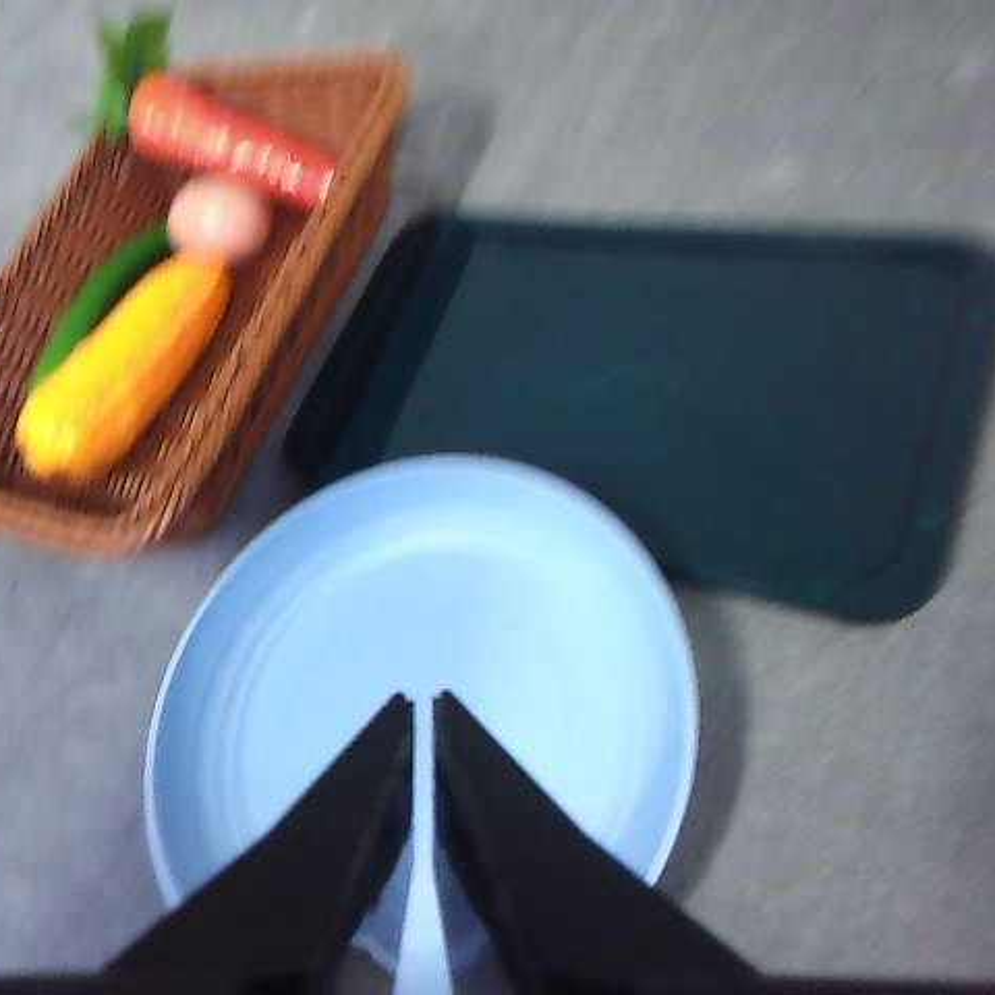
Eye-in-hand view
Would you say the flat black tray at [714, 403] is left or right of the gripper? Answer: right
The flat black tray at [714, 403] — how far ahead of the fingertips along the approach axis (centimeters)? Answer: 24.2
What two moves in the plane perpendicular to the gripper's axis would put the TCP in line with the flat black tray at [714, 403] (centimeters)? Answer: right by 11.3 / down by 2.5
